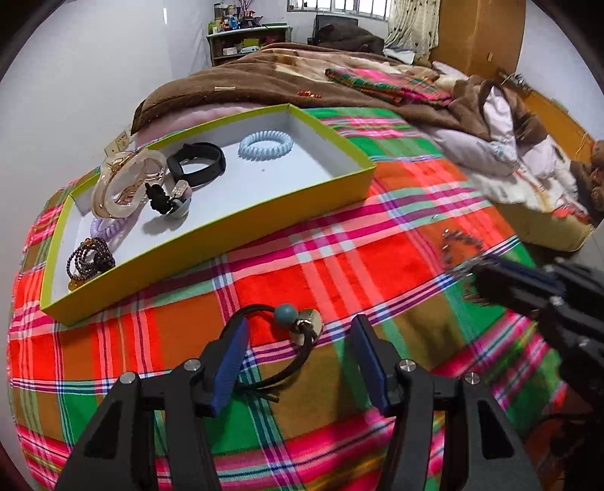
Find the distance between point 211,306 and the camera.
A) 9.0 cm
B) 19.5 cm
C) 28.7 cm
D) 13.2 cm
D)
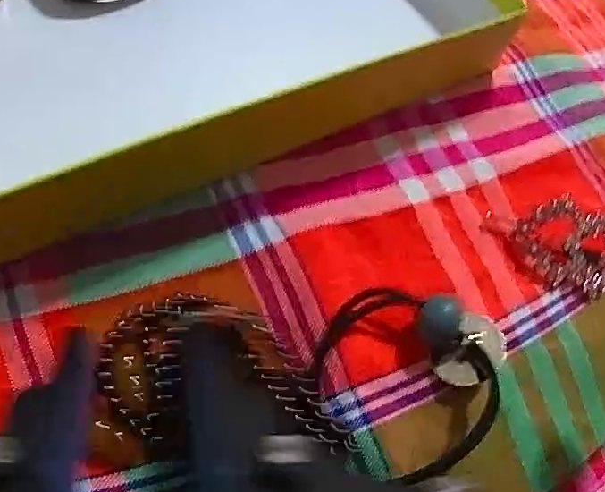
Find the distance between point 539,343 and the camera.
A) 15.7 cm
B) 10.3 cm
A)
